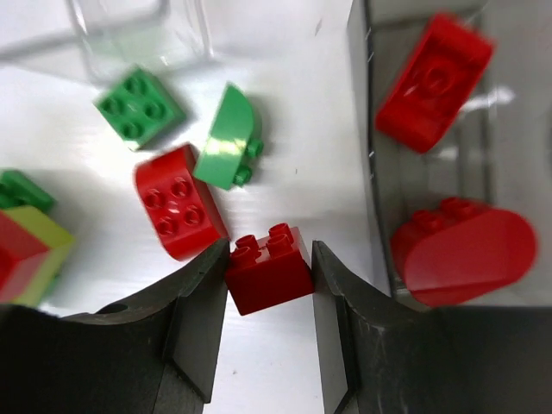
1. From the dark red lego seen at (269, 267), how far is the spot at pixel (148, 309)? Reply in plain English.
A straight line from the dark red lego seen at (269, 267) to the spot at pixel (148, 309) would be 58 mm long.
2. What is the depth value of the spot at pixel (148, 309)? Reply in plain English.
The depth at the spot at pixel (148, 309) is 75 mm.
3. How far back from the lens is the dark red lego seen at (269, 267)? Reply in plain English.
The distance between the camera and the dark red lego seen at (269, 267) comes out to 128 mm.
4. What's the camera depth reading for the spot at pixel (467, 48)? Reply in plain English.
Seen from the camera, the spot at pixel (467, 48) lies at a depth of 153 mm.
5. From this vantage point, how far off is the spot at pixel (235, 375)? Reply in plain English.
In camera coordinates, the spot at pixel (235, 375) has a depth of 214 mm.
6. State how much farther from the camera the spot at pixel (285, 34) is than the spot at pixel (122, 28). Reply in plain English.
The depth gap between the spot at pixel (122, 28) and the farther spot at pixel (285, 34) is 54 mm.
